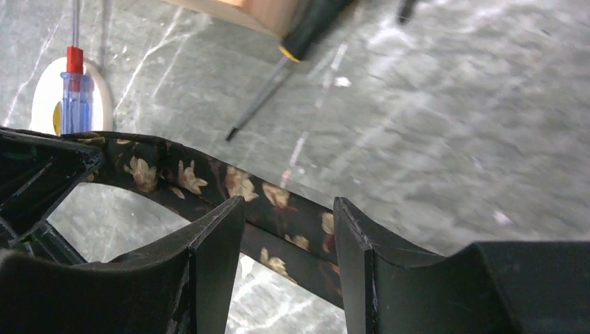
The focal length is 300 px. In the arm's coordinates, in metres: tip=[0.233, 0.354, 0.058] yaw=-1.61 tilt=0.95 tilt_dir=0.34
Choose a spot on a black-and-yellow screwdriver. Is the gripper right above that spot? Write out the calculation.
Black-and-yellow screwdriver: at (296, 53)
Spot straight below the gripper: (325, 194)
Error right in the picture ≈ -0.011 m
Error up in the picture ≈ 0.085 m
Picture right, in the arm's axes = (cos(yaw), sin(yaw)) = (cos(-1.61), sin(-1.61)) = (-0.039, -0.999)
Picture up, in the arm's axes = (-sin(yaw), cos(yaw)) = (0.999, -0.039)
Move = error right * picture right + error up * picture up = -0.011 * (-0.039, -0.999) + 0.085 * (0.999, -0.039) = (0.085, 0.008) m
New position = tip + move = (0.233, 0.354) + (0.085, 0.008) = (0.318, 0.362) m
Distance to move = sqrt(0.085^2 + 0.008^2) = 0.085 m
Lined up (within 0.02 m)? 0.085 >= 0.02, so no
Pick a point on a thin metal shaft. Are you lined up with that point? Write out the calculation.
Thin metal shaft: at (265, 92)
Spot straight below the gripper: (325, 194)
Error right in the picture ≈ -0.043 m
Error up in the picture ≈ 0.067 m
Picture right, in the arm's axes = (cos(yaw), sin(yaw)) = (cos(-1.61), sin(-1.61)) = (-0.039, -0.999)
Picture up, in the arm's axes = (-sin(yaw), cos(yaw)) = (0.999, -0.039)
Move = error right * picture right + error up * picture up = -0.043 * (-0.039, -0.999) + 0.067 * (0.999, -0.039) = (0.069, 0.040) m
New position = tip + move = (0.233, 0.354) + (0.069, 0.040) = (0.302, 0.394) m
Distance to move = sqrt(0.069^2 + 0.040^2) = 0.080 m
Lined up (within 0.02 m)? 0.080 >= 0.02, so no
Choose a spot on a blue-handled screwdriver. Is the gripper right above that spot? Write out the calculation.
Blue-handled screwdriver: at (74, 123)
Spot straight below the gripper: (325, 194)
Error right in the picture ≈ -0.224 m
Error up in the picture ≈ 0.053 m
Picture right, in the arm's axes = (cos(yaw), sin(yaw)) = (cos(-1.61), sin(-1.61)) = (-0.039, -0.999)
Picture up, in the arm's axes = (-sin(yaw), cos(yaw)) = (0.999, -0.039)
Move = error right * picture right + error up * picture up = -0.224 * (-0.039, -0.999) + 0.053 * (0.999, -0.039) = (0.062, 0.222) m
New position = tip + move = (0.233, 0.354) + (0.062, 0.222) = (0.295, 0.576) m
Distance to move = sqrt(0.062^2 + 0.222^2) = 0.230 m
Lined up (within 0.02 m)? 0.230 >= 0.02, so no
